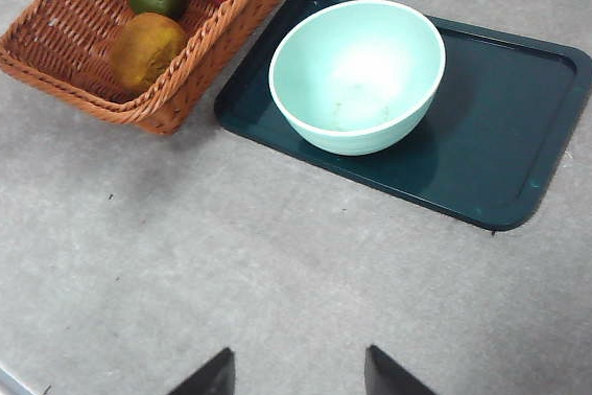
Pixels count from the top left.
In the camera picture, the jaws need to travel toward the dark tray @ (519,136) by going up.
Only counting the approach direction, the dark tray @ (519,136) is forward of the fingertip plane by twenty-four centimetres.
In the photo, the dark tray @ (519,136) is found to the right of the gripper.
